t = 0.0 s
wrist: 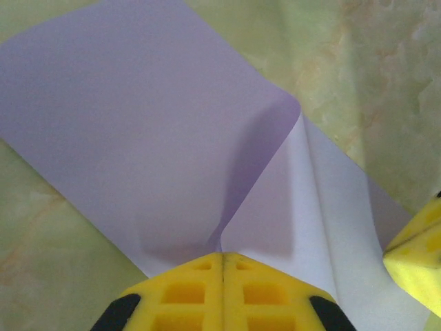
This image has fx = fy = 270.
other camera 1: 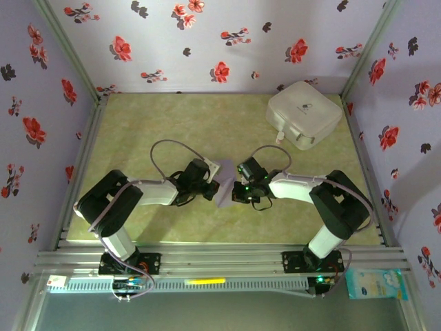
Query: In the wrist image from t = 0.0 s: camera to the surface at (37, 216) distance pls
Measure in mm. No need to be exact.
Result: roughly 95 millimetres
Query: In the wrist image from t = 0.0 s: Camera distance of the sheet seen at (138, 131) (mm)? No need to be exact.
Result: roughly 111 millimetres
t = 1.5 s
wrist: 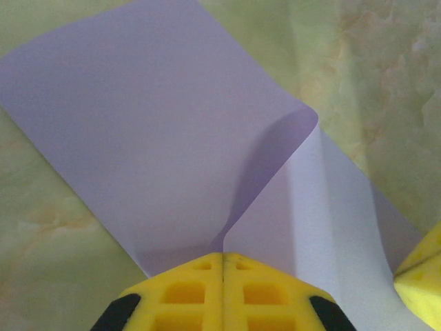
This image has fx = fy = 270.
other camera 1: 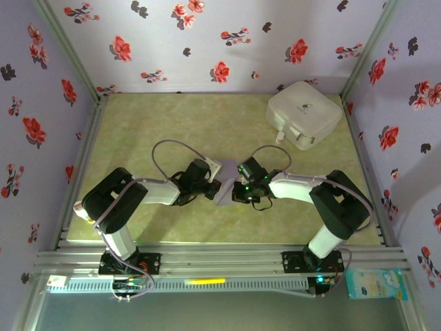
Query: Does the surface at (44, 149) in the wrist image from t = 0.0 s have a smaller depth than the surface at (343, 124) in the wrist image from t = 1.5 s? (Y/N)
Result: Y
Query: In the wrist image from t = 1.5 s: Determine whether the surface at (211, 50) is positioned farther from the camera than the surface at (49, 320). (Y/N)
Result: Y
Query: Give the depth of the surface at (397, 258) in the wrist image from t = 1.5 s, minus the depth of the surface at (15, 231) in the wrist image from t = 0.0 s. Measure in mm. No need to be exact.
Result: 26 millimetres
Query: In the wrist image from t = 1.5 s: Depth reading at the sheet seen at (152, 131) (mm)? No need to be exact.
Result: roughly 111 millimetres
